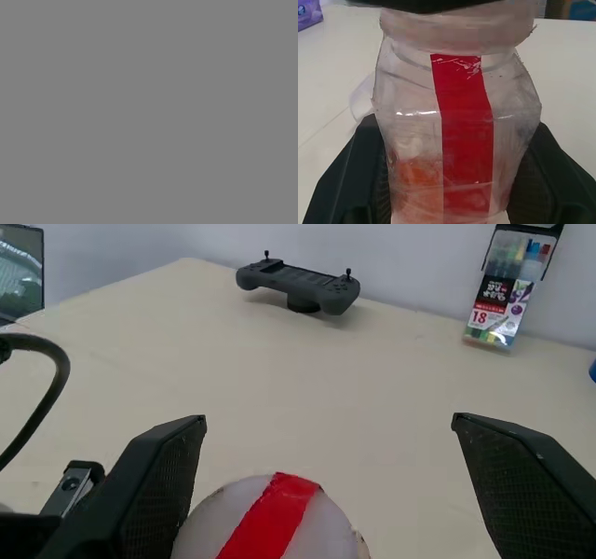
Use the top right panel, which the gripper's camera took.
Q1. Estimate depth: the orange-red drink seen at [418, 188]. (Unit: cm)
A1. 6.9 centimeters

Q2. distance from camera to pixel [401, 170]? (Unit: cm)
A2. 6.7 centimeters

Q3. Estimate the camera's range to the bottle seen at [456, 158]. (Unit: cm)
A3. 6.4 centimeters

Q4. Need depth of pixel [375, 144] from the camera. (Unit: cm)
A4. 6.9 centimeters

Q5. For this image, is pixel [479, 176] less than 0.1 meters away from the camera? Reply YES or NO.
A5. YES

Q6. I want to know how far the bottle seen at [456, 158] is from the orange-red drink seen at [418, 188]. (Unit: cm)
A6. 1.3 centimeters

